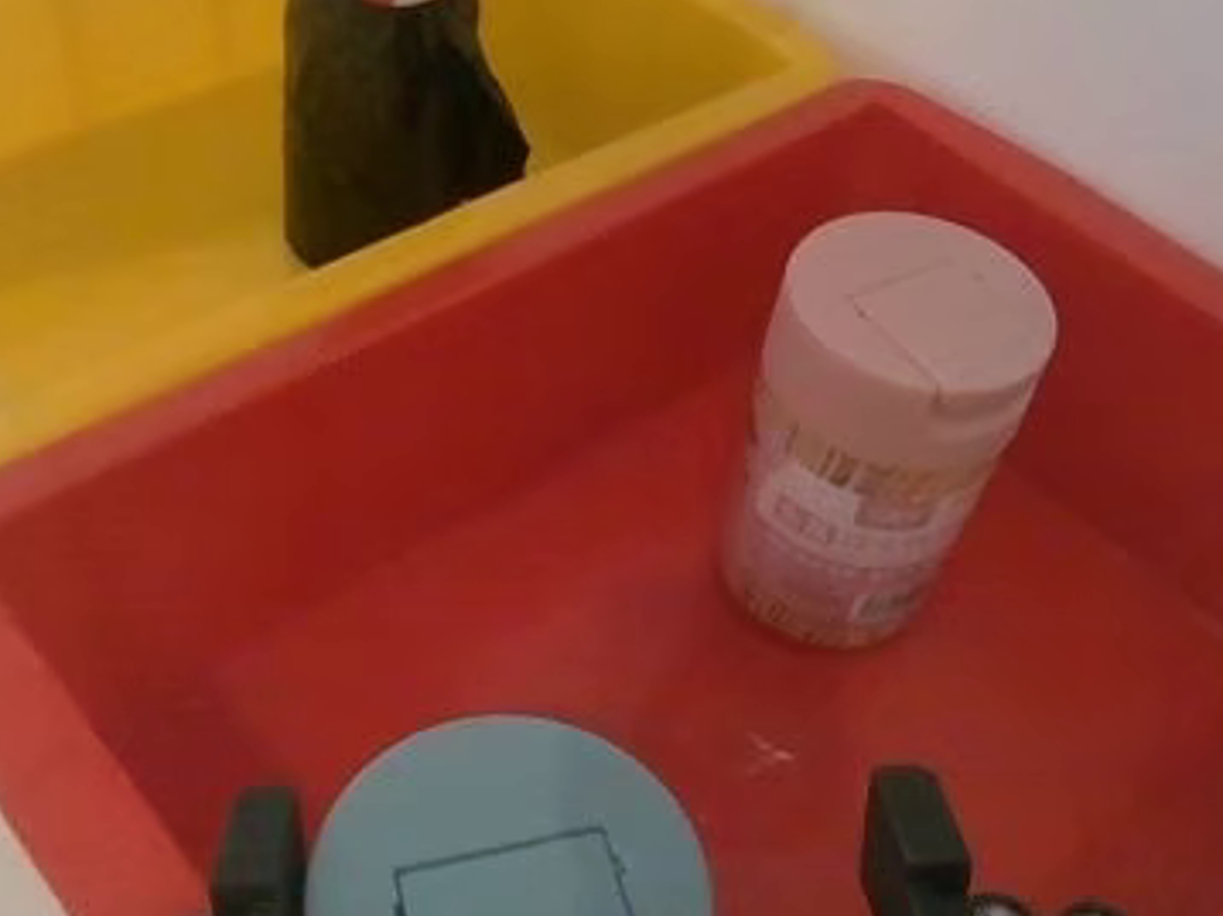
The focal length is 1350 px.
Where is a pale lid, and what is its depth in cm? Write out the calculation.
Position in the image: (910, 309)
Opposite edges: (780, 304), (1037, 374)
Apparent size = sqrt((1037 - 780)**2 + (374 - 304)**2) = 266 px
True size ~ 4.6 cm
Depth = focal length * true size / apparent size = 1350 * 4.6 / 266 = 23.3 cm
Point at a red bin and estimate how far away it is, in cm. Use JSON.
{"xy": [15, 651], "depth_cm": 19.4}
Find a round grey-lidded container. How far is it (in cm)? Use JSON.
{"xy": [510, 910], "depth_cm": 15.9}
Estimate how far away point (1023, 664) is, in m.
0.29
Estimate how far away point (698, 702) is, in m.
0.28
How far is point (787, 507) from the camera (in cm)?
26.2
